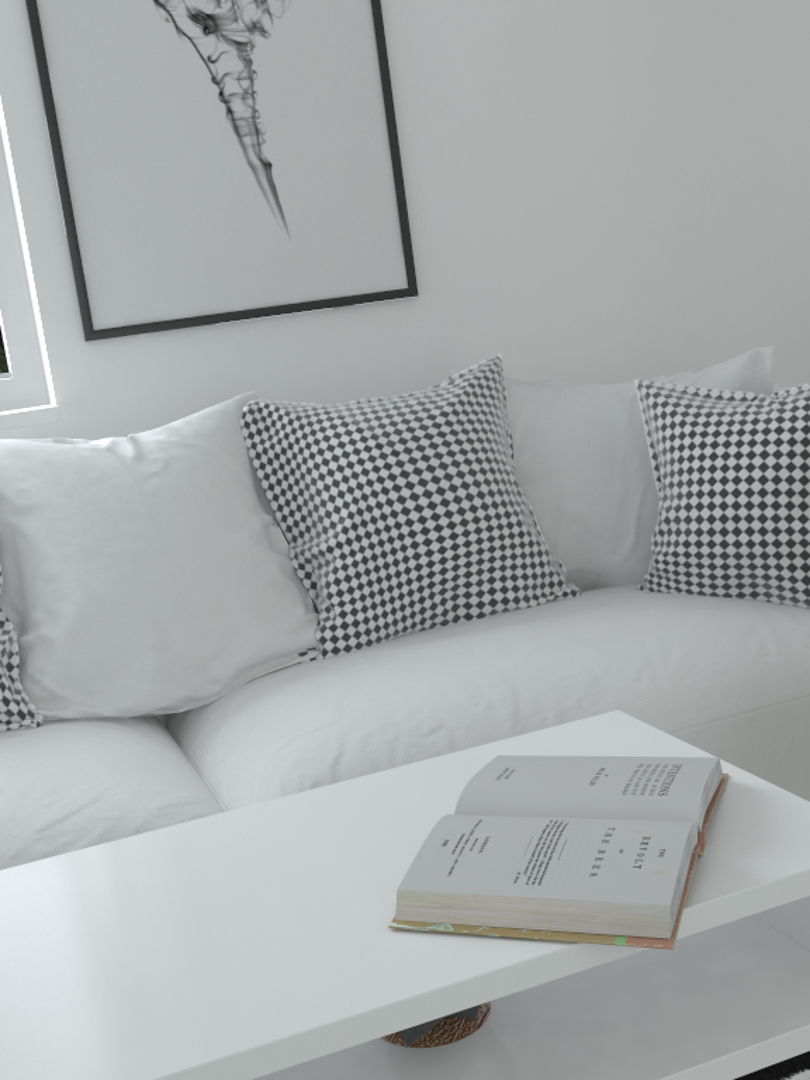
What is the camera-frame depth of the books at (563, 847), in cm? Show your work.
Edge pixels: (393, 926), (720, 766)
Real size across the line of sight ≈ 32.9 cm
Apparent size = √((720 - 393)² + (926 - 766)²) = 364 px
Focal length ≈ 1250 px
Distance from the camera = focal length · real size / apparent size = 1250 · 32.9 / 364 = 113.0 cm
